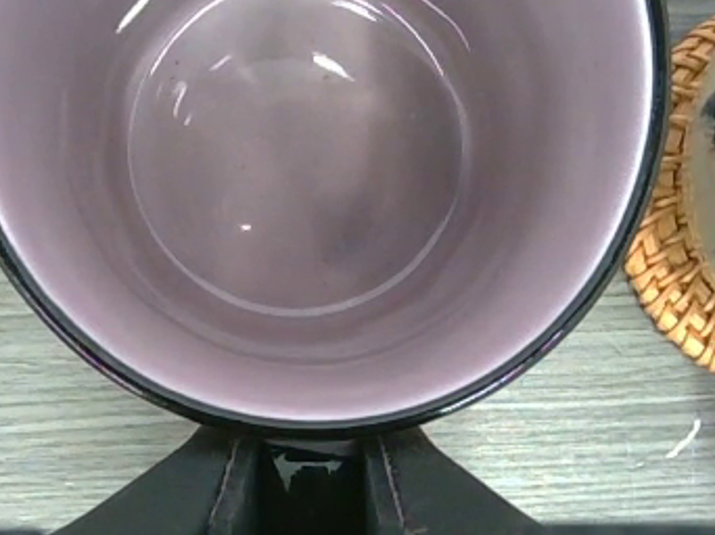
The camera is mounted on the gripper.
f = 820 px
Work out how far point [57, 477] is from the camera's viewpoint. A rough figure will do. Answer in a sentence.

Point [57, 477] sits 19 centimeters from the camera.

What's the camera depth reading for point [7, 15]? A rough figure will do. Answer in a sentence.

The camera sees point [7, 15] at a depth of 10 centimeters.

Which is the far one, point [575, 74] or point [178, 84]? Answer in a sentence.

Seen from the camera, of point [575, 74] and point [178, 84] the further one is point [178, 84].

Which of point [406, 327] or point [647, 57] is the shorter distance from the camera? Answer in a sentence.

In the comparison between point [406, 327] and point [647, 57], the closer to the camera is point [647, 57].

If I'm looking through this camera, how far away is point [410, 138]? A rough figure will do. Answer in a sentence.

From the lens, point [410, 138] is about 17 centimeters away.

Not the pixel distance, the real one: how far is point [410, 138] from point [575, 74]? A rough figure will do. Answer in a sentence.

In the real scene, point [410, 138] and point [575, 74] are separated by 5 centimeters, point to point.

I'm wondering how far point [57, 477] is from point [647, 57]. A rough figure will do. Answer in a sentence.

Measured in 3D, the distance from point [647, 57] to point [57, 477] is 15 centimeters.

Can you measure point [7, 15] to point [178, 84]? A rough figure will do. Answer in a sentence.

distance from point [7, 15] to point [178, 84] is roughly 6 centimeters

